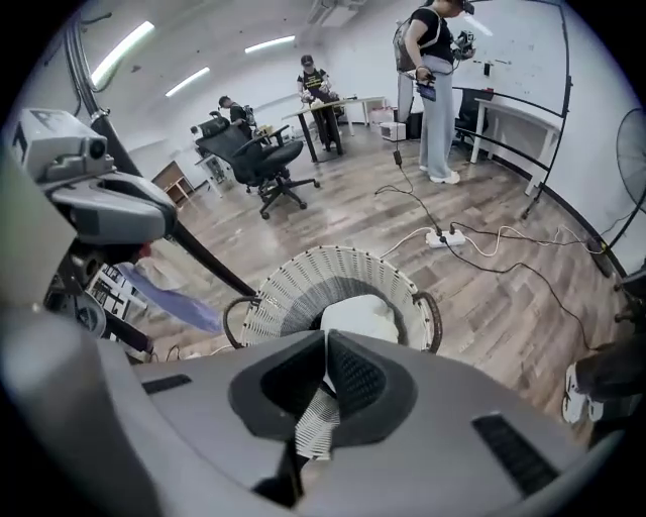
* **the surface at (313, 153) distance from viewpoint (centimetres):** 203.3
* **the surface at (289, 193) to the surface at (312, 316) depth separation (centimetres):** 79.4
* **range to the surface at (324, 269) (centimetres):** 46.1
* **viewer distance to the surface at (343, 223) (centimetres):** 105.2
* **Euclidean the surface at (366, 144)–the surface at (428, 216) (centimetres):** 200.8
